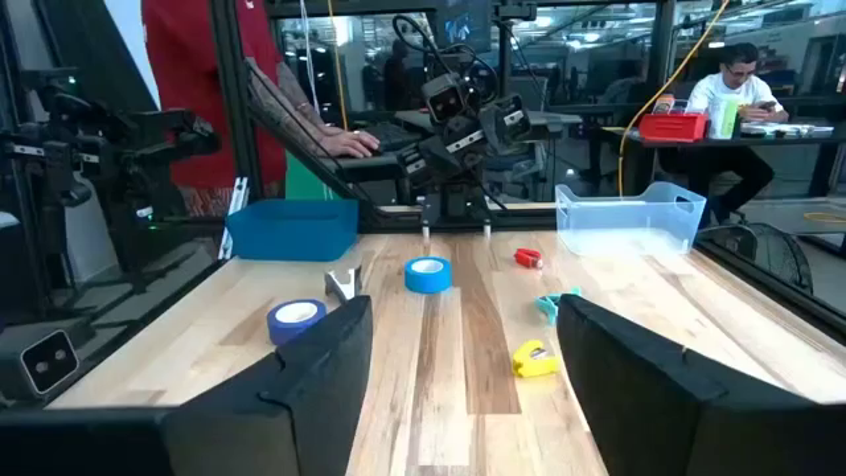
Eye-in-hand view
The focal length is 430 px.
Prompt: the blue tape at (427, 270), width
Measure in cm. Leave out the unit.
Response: 6.0

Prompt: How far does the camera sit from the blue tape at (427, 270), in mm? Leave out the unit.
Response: 581

